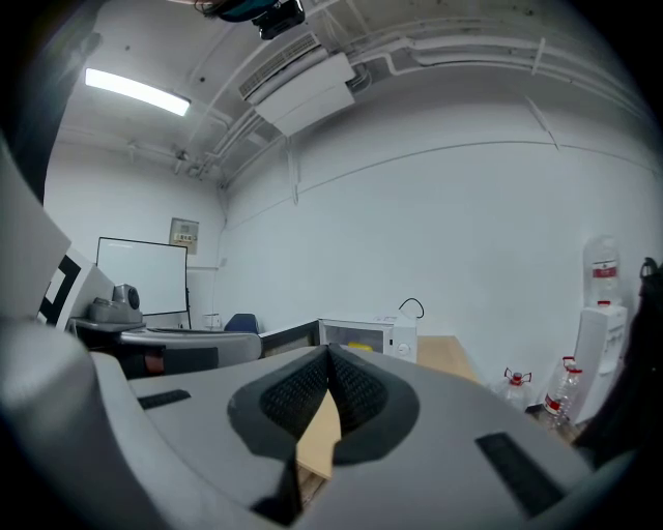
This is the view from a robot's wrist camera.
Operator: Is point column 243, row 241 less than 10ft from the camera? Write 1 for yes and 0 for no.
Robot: 1
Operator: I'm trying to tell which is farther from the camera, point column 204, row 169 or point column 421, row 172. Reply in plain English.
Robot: point column 204, row 169
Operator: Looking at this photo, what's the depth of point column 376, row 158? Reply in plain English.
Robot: It's 3.7ft away.
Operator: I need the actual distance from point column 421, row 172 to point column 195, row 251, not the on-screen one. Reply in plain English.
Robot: My estimate is 9.5ft.
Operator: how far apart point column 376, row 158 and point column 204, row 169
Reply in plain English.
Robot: I get 8.3ft.
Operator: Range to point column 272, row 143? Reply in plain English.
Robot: About 5.5ft from the camera.
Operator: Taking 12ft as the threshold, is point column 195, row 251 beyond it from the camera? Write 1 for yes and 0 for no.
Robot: 0
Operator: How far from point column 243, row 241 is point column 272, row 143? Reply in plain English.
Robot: Around 4.5ft.
